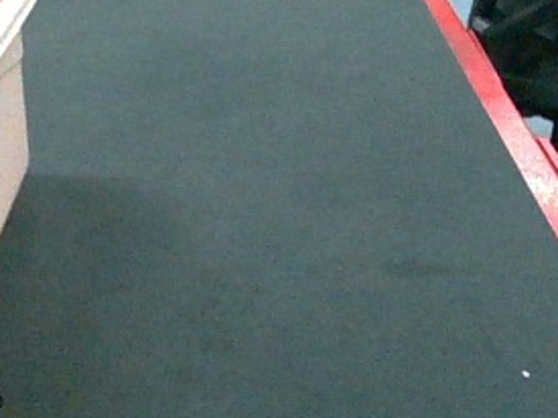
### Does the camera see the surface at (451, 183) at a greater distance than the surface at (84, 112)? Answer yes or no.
No.

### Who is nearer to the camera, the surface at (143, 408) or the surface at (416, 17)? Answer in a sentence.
The closer one is the surface at (143, 408).

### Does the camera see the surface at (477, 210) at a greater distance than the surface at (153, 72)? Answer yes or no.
No.

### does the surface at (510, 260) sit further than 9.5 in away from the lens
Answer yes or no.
Yes.

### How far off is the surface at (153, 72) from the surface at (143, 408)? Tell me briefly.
Around 17.4 in, point to point.

